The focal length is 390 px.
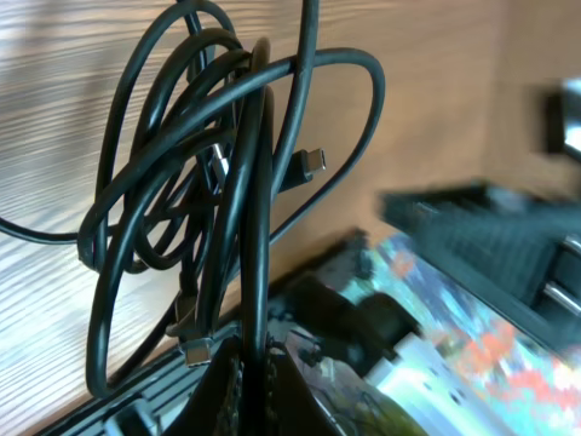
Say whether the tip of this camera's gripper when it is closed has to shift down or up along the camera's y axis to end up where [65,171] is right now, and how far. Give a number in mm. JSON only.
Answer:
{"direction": "up", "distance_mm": 71}

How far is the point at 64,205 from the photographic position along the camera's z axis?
0.306 metres

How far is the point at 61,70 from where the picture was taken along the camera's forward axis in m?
0.275

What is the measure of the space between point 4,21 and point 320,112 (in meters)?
0.323

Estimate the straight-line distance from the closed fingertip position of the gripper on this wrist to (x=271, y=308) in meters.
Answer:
0.408

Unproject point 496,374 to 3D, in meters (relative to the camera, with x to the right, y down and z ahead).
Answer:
(0.546, 0.418, 1.083)

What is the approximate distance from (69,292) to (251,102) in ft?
1.034

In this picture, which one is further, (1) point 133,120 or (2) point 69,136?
(1) point 133,120

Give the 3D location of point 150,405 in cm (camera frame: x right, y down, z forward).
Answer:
(-15.2, 20.3, 41.2)

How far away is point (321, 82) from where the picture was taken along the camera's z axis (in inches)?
18.17

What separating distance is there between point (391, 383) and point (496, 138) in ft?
2.094

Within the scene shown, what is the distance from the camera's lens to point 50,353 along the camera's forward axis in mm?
338

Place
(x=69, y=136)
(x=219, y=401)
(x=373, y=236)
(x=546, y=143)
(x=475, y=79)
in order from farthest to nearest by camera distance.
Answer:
1. (x=475, y=79)
2. (x=373, y=236)
3. (x=69, y=136)
4. (x=546, y=143)
5. (x=219, y=401)

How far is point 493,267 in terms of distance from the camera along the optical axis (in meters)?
0.177

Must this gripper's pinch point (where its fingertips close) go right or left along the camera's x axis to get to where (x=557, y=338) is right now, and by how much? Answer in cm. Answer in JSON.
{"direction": "right", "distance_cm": 11.7}

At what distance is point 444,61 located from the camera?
630mm

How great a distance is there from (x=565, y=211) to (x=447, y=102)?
56.2cm

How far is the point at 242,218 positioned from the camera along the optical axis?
9.5 centimetres

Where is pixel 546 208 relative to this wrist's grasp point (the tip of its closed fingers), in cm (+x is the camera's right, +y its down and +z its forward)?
(11.5, -3.8, 7.6)

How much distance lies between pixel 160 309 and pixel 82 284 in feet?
0.304

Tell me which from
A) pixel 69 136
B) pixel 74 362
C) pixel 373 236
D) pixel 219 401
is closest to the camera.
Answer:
pixel 219 401

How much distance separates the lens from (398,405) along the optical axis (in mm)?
380

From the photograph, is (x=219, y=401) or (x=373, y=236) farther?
(x=373, y=236)

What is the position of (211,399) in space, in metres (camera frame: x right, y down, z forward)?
(-0.013, 0.030, 0.064)

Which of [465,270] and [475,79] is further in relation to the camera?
[475,79]

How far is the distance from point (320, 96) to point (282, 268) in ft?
0.728

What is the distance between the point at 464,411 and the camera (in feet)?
1.240
